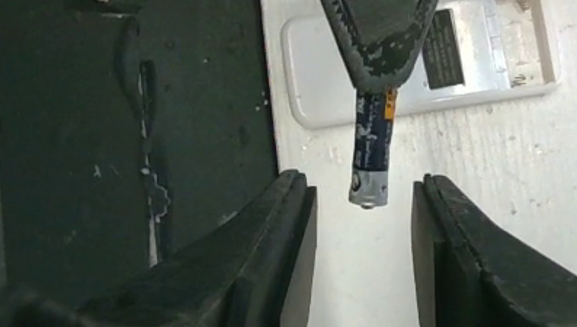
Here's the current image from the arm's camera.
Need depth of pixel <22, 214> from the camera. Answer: About 0.322 m from the camera.
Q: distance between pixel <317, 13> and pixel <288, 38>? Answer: Around 0.027 m.
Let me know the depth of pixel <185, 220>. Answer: Pixel <185, 220> sits about 0.317 m away.
